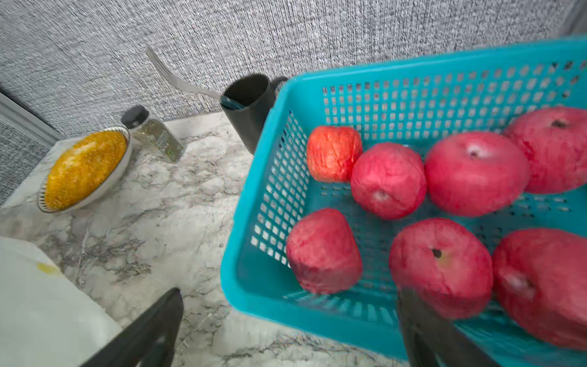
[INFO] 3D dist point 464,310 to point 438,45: 38 cm
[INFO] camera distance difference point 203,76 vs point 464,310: 30 cm
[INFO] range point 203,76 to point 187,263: 36 cm
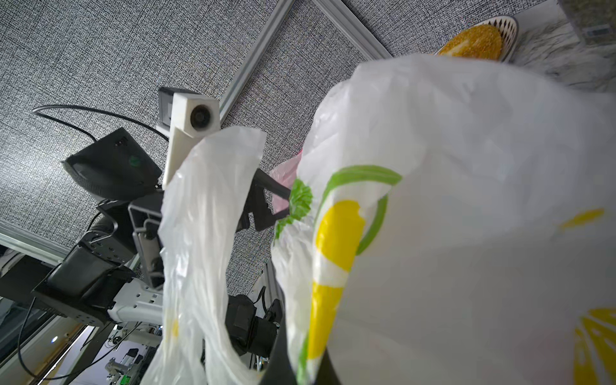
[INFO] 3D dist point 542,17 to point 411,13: 28 cm
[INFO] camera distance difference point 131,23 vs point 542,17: 26 cm
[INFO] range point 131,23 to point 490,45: 85 cm
